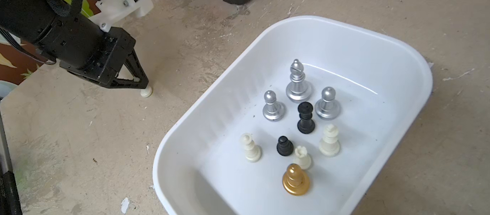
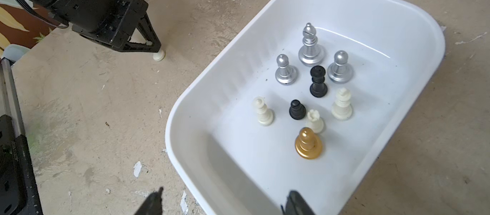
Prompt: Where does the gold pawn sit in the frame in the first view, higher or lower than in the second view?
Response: lower

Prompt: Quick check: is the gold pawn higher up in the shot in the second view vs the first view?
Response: yes

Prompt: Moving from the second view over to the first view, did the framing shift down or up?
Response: up

